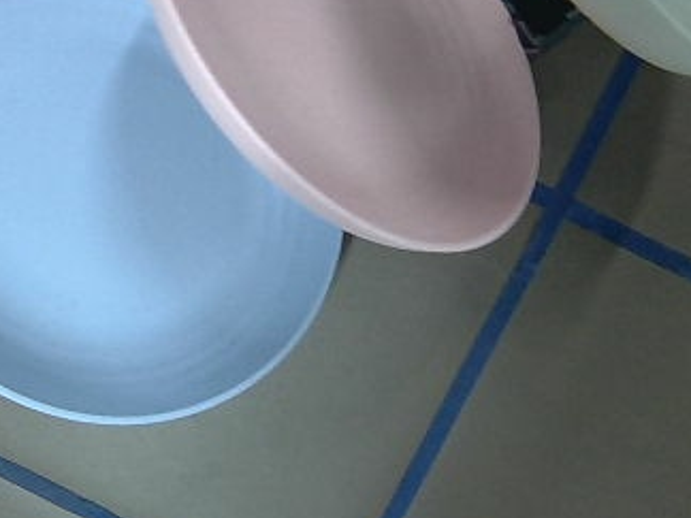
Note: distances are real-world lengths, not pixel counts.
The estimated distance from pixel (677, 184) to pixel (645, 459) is 5 inches.
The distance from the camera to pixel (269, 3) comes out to 15 inches.
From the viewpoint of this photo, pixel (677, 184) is 19 inches away.
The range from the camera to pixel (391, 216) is 14 inches.
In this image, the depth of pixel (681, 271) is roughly 19 inches.
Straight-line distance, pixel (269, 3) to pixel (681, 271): 9 inches.
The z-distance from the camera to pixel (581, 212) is 19 inches.
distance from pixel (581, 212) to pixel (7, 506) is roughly 12 inches
